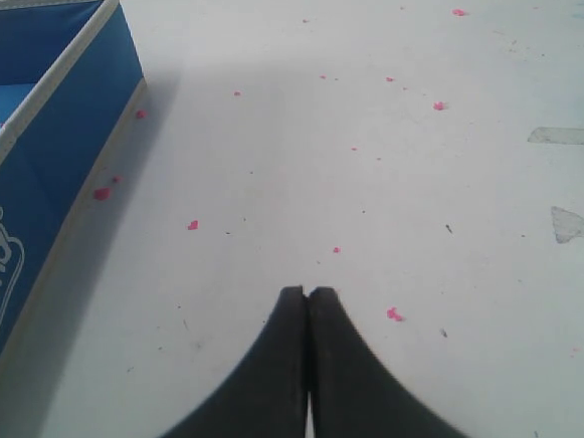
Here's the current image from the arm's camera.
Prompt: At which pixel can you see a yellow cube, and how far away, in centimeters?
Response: Not found

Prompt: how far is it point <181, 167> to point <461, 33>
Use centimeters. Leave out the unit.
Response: 32.4

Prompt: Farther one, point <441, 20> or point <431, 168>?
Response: point <441, 20>

